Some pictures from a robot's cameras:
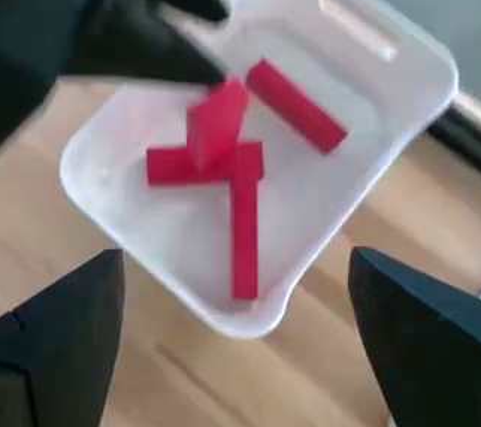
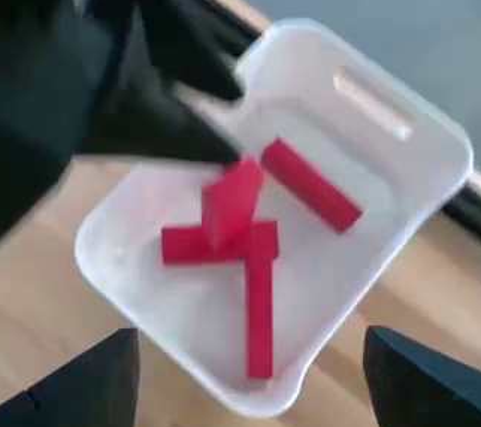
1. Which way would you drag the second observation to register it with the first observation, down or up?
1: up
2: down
1
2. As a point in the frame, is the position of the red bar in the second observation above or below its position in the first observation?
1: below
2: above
1
